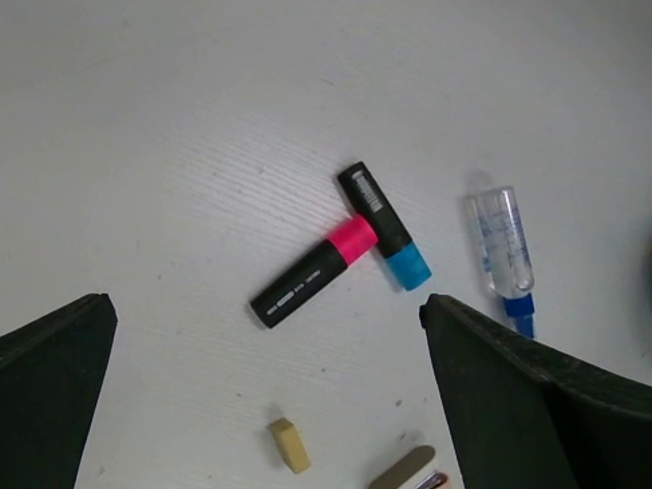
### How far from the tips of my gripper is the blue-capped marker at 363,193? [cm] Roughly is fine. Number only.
25

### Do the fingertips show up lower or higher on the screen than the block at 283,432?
Higher

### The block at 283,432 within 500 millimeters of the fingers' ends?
Yep

